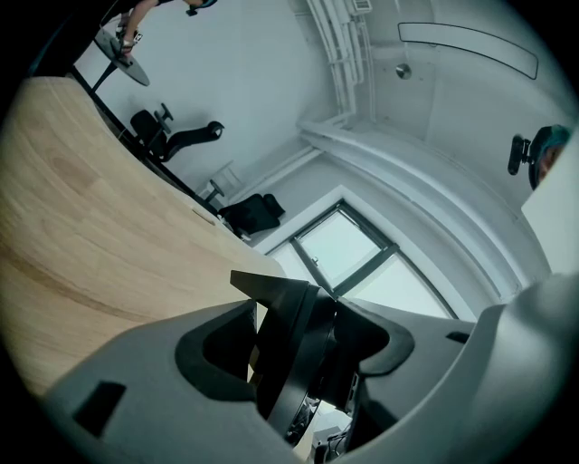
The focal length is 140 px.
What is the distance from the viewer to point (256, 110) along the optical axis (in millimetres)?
1455

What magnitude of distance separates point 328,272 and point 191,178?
2.25 metres

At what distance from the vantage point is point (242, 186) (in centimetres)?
208.9

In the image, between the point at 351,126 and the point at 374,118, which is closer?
the point at 374,118

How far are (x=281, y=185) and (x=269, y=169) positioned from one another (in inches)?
12.49

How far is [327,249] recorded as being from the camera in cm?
167.3

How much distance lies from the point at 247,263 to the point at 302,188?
1.50 m

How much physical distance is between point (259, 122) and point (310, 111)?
892mm

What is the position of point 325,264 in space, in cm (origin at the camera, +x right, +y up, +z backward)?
(38.7, -38.6, -160.3)

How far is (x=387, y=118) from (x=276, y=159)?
6.586 feet

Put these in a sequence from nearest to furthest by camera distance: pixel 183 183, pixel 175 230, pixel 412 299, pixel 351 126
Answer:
pixel 175 230, pixel 412 299, pixel 183 183, pixel 351 126

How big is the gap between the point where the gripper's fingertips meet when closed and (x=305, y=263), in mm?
1578

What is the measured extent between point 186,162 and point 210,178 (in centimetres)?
40.2

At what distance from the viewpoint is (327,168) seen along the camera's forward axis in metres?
1.88

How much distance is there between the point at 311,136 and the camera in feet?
6.06

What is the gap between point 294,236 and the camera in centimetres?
185.0

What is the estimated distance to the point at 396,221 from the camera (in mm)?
1183

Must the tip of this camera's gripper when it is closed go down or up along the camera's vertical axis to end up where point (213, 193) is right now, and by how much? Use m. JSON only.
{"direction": "up", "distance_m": 0.438}

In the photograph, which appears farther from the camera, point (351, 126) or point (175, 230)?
point (351, 126)

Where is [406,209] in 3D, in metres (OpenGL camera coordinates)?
(1.194, 0.237, -1.190)

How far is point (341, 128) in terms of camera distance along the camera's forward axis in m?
1.88

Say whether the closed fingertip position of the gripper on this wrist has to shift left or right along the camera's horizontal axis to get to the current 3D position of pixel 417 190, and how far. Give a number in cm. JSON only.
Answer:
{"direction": "right", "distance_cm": 106.4}

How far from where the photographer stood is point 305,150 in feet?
6.19

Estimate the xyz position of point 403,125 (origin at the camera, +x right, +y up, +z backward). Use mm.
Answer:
(1702, 1642, -1428)

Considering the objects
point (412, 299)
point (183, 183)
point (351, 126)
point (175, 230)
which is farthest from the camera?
point (351, 126)

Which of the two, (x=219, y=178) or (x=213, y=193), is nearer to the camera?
(x=213, y=193)

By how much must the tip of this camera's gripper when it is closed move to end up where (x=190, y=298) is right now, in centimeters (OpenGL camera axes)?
(-21.3, -7.9, -11.0)
